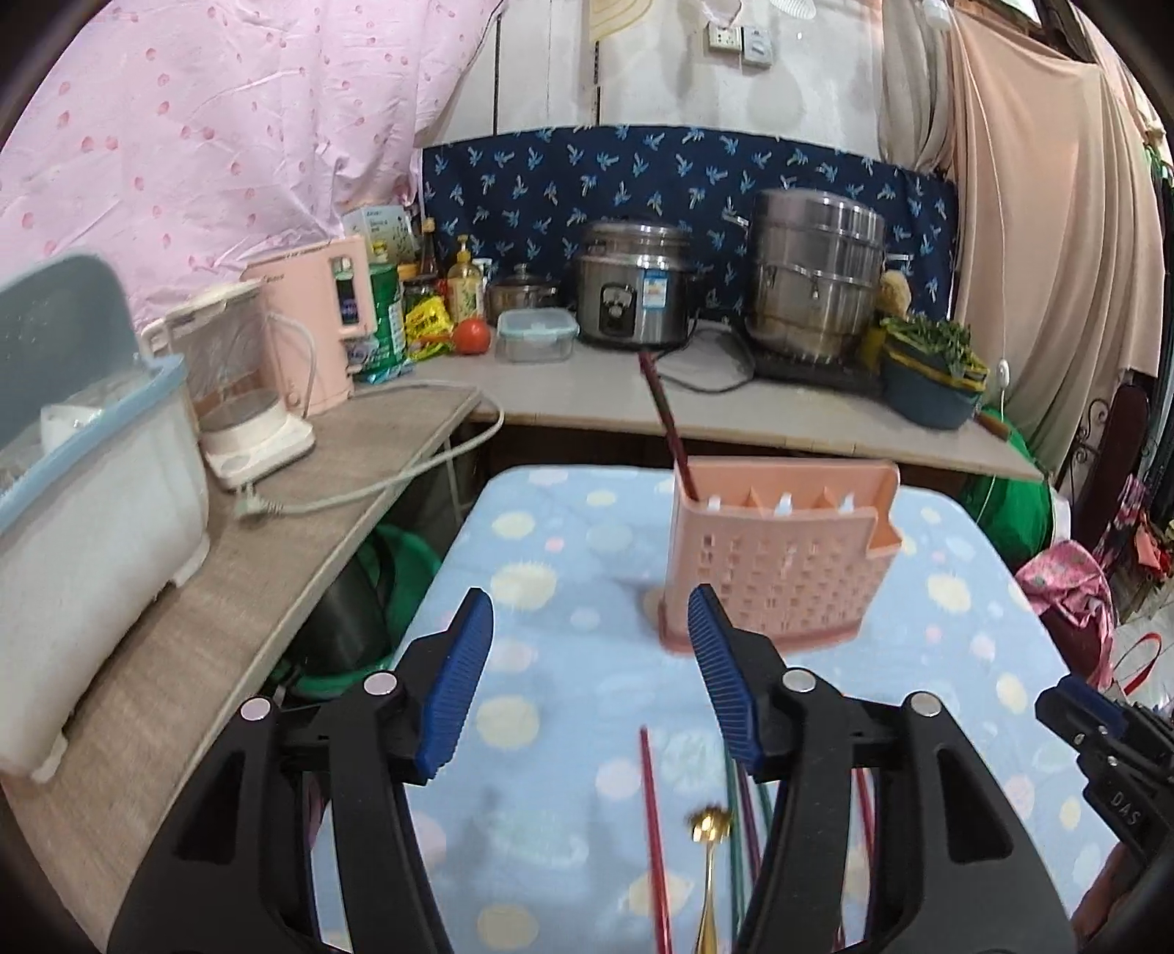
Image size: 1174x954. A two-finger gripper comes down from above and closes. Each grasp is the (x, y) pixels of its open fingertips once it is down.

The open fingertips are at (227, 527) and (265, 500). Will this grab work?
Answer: Yes

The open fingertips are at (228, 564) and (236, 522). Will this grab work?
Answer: No

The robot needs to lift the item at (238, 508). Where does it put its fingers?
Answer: [[241, 532], [287, 500]]

